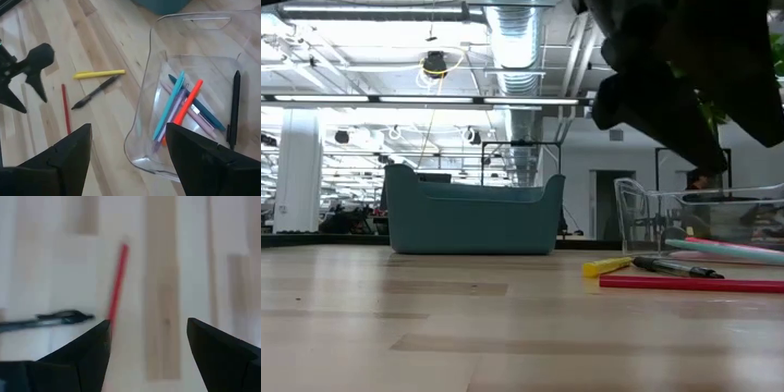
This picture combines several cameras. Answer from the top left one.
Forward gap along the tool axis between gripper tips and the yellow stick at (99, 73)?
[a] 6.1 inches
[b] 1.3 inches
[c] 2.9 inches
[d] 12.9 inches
d
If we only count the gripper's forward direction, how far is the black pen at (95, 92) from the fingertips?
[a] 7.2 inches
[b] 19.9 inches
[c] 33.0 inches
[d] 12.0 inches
d
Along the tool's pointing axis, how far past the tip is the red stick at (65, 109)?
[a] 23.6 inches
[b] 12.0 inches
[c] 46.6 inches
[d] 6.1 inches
b
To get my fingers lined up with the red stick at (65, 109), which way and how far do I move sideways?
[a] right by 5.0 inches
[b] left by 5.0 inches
b
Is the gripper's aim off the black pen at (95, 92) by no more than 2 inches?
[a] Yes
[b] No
b
